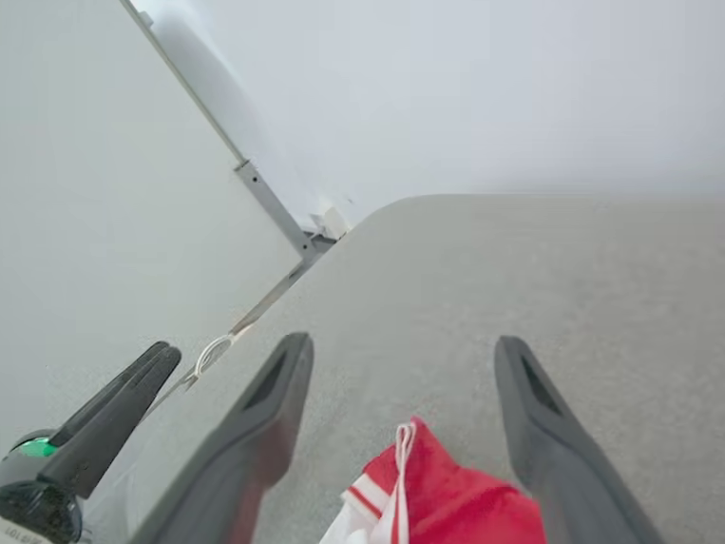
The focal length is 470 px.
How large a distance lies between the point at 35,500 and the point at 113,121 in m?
1.127

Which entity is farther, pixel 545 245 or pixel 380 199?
pixel 380 199

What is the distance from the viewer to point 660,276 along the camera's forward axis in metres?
0.288

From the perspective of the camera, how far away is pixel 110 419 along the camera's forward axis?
0.243m

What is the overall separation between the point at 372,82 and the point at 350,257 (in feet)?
1.392

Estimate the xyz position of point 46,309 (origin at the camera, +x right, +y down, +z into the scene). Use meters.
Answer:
(-0.719, 0.088, 1.123)

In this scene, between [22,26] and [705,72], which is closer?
[705,72]

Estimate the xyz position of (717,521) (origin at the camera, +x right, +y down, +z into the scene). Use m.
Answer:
(0.148, 0.104, 0.170)

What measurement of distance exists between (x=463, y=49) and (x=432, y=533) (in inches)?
25.74

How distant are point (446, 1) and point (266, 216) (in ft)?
2.771

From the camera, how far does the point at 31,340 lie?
1.087m

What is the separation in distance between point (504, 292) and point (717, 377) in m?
0.169

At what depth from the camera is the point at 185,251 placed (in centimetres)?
127.1

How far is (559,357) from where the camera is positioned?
282mm

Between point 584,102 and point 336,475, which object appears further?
point 584,102

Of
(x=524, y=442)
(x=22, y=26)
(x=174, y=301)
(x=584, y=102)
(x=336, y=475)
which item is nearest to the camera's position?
(x=524, y=442)

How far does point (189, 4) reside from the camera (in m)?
1.112

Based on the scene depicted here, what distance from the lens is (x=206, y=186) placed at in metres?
1.279

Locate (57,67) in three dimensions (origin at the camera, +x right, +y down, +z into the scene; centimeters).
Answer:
(-65.6, -44.0, 110.4)

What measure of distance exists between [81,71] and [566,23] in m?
1.044

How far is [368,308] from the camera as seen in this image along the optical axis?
0.480 metres

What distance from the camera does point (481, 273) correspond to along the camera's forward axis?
407 mm

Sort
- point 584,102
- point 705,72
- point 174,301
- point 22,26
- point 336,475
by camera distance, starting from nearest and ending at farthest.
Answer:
point 336,475
point 705,72
point 584,102
point 22,26
point 174,301
